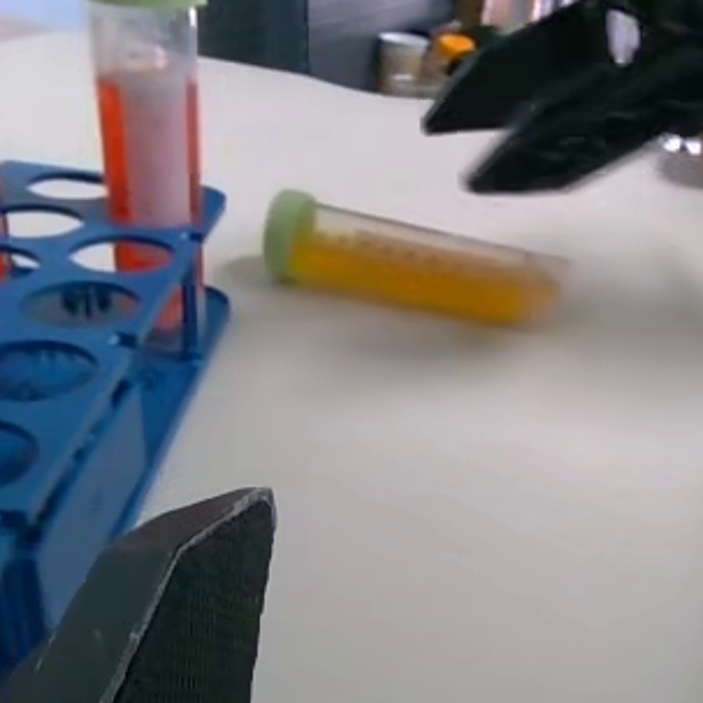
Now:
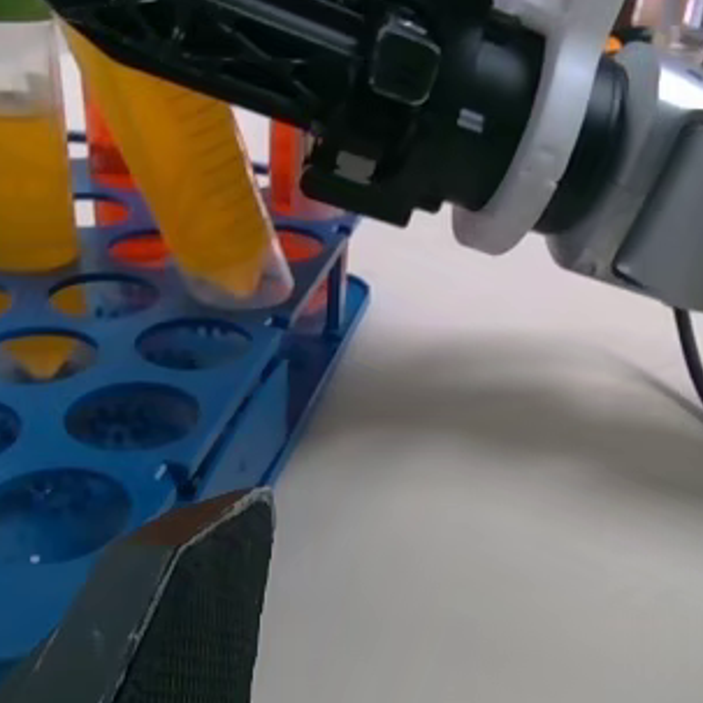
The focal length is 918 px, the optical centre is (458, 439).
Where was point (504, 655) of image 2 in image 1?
[409, 683]
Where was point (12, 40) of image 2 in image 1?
out of view
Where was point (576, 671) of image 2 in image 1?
[488, 692]
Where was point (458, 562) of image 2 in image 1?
[349, 586]
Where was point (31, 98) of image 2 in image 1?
out of view
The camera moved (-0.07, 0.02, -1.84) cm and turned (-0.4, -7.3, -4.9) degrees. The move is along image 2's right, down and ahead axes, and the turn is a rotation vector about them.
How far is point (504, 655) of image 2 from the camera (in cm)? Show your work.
Same point in image 1: (409, 683)
Lens distortion: small
Corrected for the turn = (409, 683) rotated by (0.4, 7.3, 4.9) degrees = (506, 676)
Parallax in y = 676 − 655 = 21 px
Pixels from centre = 676 − 439 = 237 px
Depth = (focal length × move down − pixels from centre × move ahead) ÷ parallax = (918 × 0.02 − 237 × (-1.84)) ÷ 21 = (18.36 − (-436.08)) ÷ 21 = 454.44 ÷ 21 = 21.6 cm
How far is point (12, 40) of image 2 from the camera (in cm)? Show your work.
Same point in image 1: out of view, so can't triangulate
Depth by eye ≈ 21.8 cm
